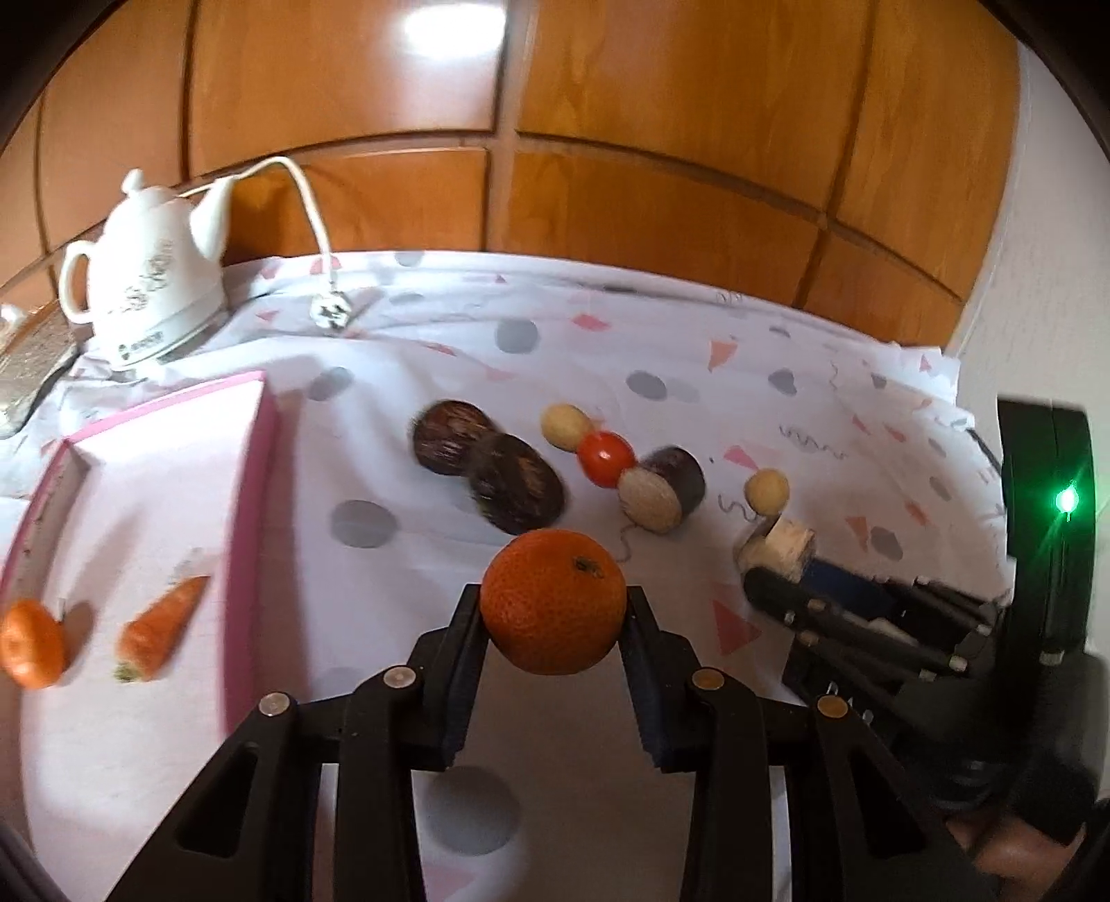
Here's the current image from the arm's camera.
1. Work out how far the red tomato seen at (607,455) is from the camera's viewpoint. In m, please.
0.207 m
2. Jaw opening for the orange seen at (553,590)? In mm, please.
36 mm
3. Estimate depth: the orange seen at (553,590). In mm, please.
97 mm
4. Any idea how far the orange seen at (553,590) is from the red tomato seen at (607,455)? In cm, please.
12.0 cm
